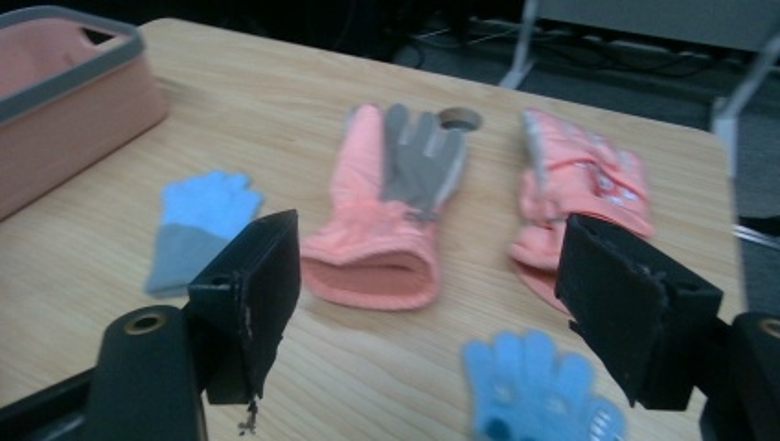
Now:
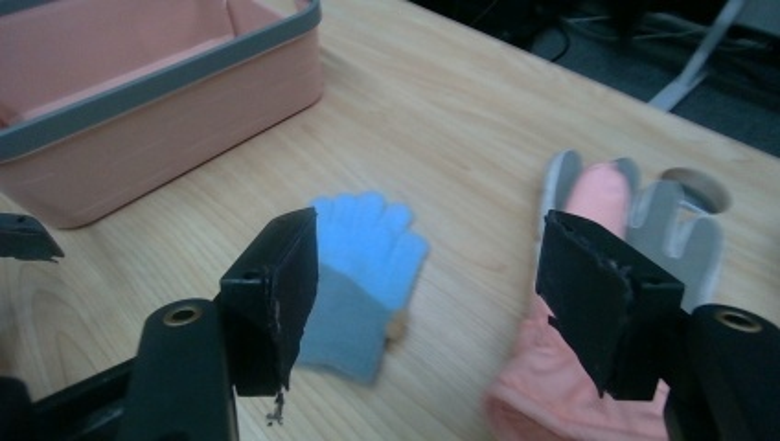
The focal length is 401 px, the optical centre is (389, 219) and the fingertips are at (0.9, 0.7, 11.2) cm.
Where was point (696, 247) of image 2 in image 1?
[447, 149]
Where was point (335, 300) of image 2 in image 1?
[187, 244]
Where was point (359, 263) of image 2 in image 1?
[205, 217]
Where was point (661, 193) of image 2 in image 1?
[423, 122]
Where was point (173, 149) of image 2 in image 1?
[29, 171]
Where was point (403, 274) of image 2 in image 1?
[242, 217]
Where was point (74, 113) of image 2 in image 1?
out of view
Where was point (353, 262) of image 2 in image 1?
[200, 217]
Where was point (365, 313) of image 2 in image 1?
[211, 246]
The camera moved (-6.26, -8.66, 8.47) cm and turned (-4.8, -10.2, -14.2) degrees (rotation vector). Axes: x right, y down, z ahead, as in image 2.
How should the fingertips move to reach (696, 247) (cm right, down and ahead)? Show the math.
Match in image 1: (447, 149)
Lens distortion: small
With the camera's turn undone = (447, 149) rotated by (4.8, 10.2, 14.2) degrees = (545, 137)
Parallax in x = 545 - 696 = -151 px
Pixels from centre = 545 - 389 = 156 px
Depth = (focal length × move right - pixels from centre × move ahead) / parallax = (401 × (-6.26) - 156 × 8.47) / (-151) = (-2510.26 - 1321.32) / (-151) = -3831.58 / (-151) = 25.4 cm
Right of the camera ≈ 19.7 cm
Down from the camera ≈ 1.7 cm
From the fingertips = (right, down, depth) - fingertips = (19.7, 1.7, 25.4) - (0.9, 0.7, 11.2) = (18.8, 1.0, 14.2) cm
Between the fingers? no
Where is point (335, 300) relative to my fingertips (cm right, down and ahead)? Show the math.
Match in image 1: (187, 244)
Lens distortion: small
With the camera's turn undone = (187, 244) rotated by (4.8, 10.2, 14.2) degrees = (273, 172)
Parallax in y = 172 - 300 = -128 px
Pixels from centre = 172 - 219 = -47 px
Depth = (focal length × move down - pixels from centre × move ahead) / parallax = (401 × (-8.66) - (-47) × 8.47) / (-128) = (-3472.66 - (-398.09)) / (-128) = -3074.57 / (-128) = 24.0 cm
Right of the camera = (x - centre x) × depth / focal length = (335 - 389) × 24.0 / 401 = -3.2 cm
Down from the camera = (y - centre y) × depth / focal length = (300 - 219) × 24.0 / 401 = 4.8 cm
From the fingertips = (right, down, depth) - fingertips = (-3.2, 4.8, 24.0) - (0.9, 0.7, 11.2) = (-4.1, 4.1, 12.8) cm
Between the fingers? no
